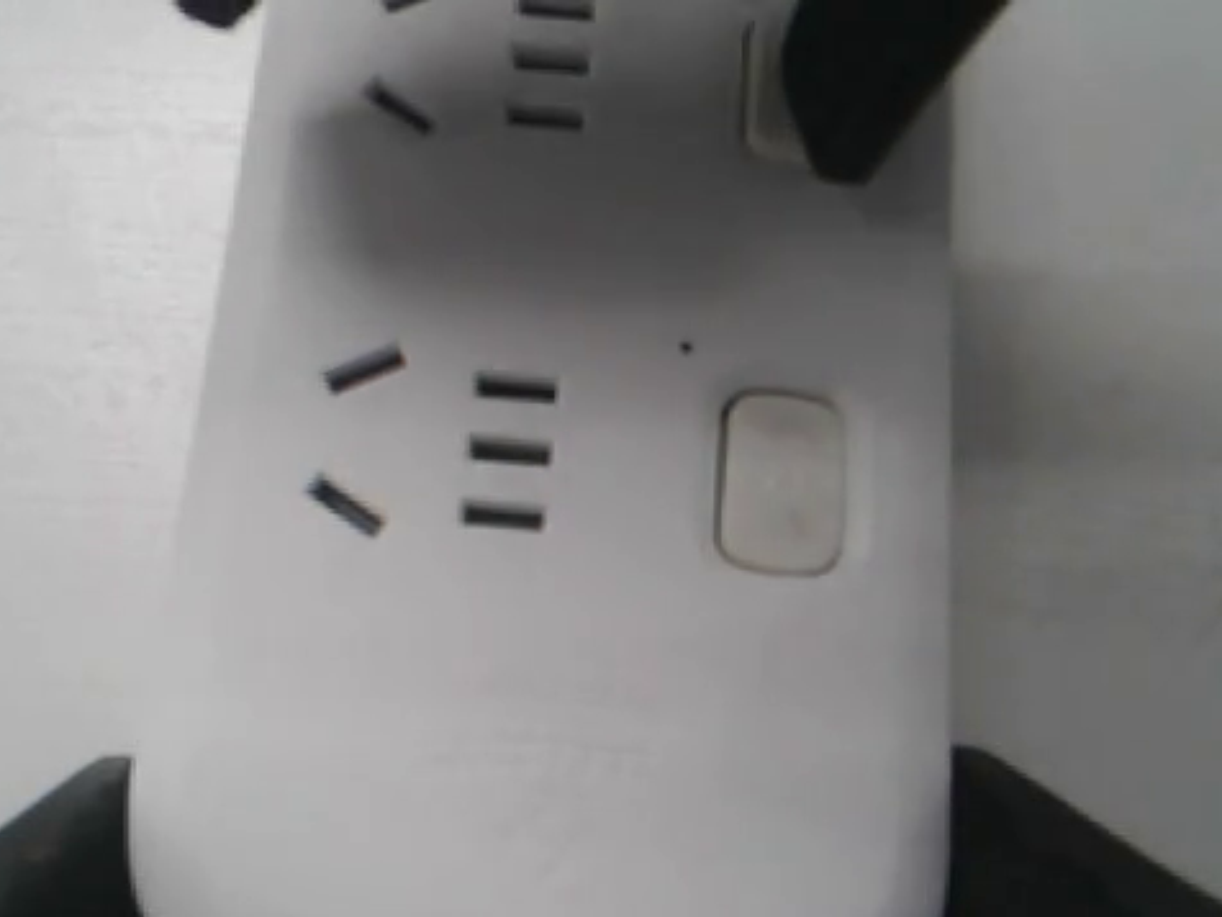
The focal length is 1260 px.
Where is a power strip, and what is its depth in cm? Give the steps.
Pixel: (535, 697)
Opposite edges: (180, 530), (948, 530)
Span in pixels = 948 − 180 = 768 px
True span ≈ 6.9 cm
Distance from the camera = focal length × true span ÷ span in pixels = 1260 × 6.9 ÷ 768 = 11.3 cm
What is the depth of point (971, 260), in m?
0.158
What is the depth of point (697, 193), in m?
0.119
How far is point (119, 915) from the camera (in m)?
0.109
